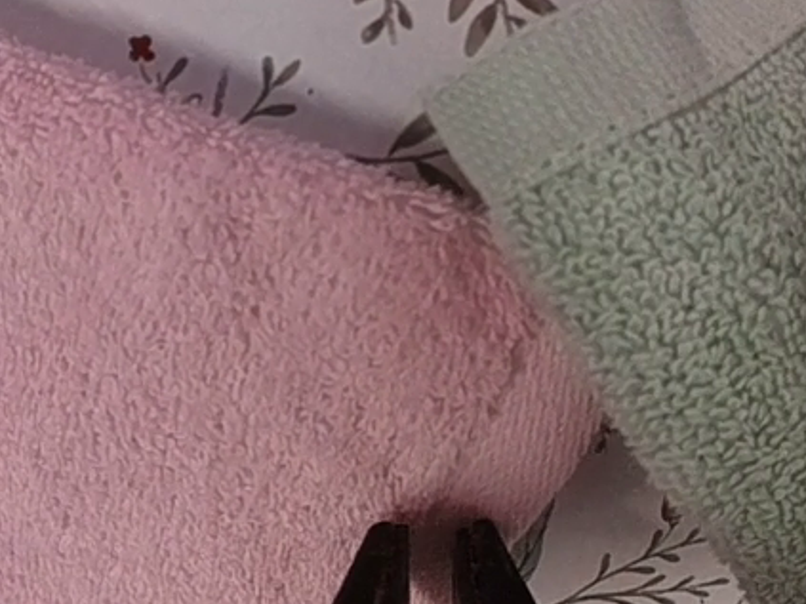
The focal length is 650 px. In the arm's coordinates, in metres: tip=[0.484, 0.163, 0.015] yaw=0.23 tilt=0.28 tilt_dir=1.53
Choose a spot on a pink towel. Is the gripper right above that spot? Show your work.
Pink towel: pixel (145, 349)
Where the gripper would land: (430, 538)
Error right in the image ≈ -0.040 m
Error up in the image ≈ 0.034 m
Image right, in the arm's axes = (cos(yaw), sin(yaw)) = (cos(0.23), sin(0.23)) = (0.974, 0.228)
Image up, in the arm's axes = (-sin(yaw), cos(yaw)) = (-0.228, 0.974)
Move = error right × image right + error up × image up = -0.040 × (0.974, 0.228) + 0.034 × (-0.228, 0.974) = (-0.047, 0.024) m
New position = tip + move = (0.484, 0.163) + (-0.047, 0.024) = (0.437, 0.187) m
Distance to move = √((-0.047)² + 0.024²) = 0.053 m
Lined up (within 0.02 m)? 0.053 ≥ 0.02, so no
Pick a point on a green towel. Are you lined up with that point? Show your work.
Green towel: pixel (755, 197)
Where the gripper would land: (430, 538)
Error right in the image ≈ 0.032 m
Error up in the image ≈ 0.057 m
Image right, in the arm's axes = (cos(yaw), sin(yaw)) = (cos(0.23), sin(0.23)) = (0.974, 0.228)
Image up, in the arm's axes = (-sin(yaw), cos(yaw)) = (-0.228, 0.974)
Move = error right × image right + error up × image up = 0.032 × (0.974, 0.228) + 0.057 × (-0.228, 0.974) = (0.018, 0.063) m
New position = tip + move = (0.484, 0.163) + (0.018, 0.063) = (0.502, 0.226) m
Distance to move = √(0.018² + 0.063²) = 0.066 m
Lined up (within 0.02 m)? 0.066 ≥ 0.02, so no
